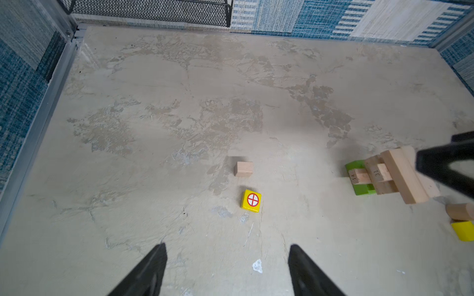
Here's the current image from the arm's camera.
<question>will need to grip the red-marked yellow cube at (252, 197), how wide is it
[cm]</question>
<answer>approx. 3.2 centimetres</answer>
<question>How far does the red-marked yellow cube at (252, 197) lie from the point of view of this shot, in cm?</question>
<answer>approx. 28.7 centimetres</answer>
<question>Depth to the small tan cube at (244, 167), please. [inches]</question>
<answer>approx. 11.7 inches</answer>
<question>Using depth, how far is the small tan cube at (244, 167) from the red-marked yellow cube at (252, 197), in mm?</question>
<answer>approx. 51 millimetres</answer>
